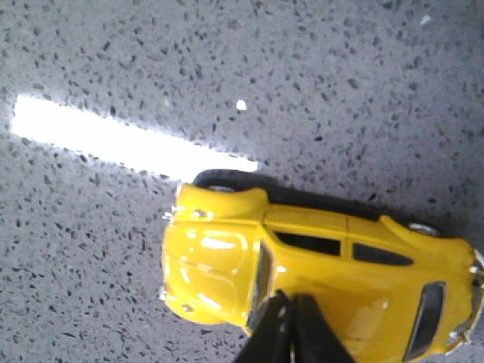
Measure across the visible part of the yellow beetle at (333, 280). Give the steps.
Physical size ≈ 10.4 cm
Endpoints: (165, 237), (477, 317)
Size in the image = √((477 - 165)² + (317 - 237)²) = 322 px
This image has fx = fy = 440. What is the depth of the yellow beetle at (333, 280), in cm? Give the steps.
Distance = focal length × physical size / size in the image = 440 × 10.4 / 322 = 14.2 cm
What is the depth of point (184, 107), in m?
0.15
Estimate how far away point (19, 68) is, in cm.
15.1
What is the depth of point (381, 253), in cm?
13.4
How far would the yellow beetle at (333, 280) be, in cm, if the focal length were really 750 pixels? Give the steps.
Distance = focal length × physical size / size in the image = 750 × 10.4 / 322 = 24.2 cm
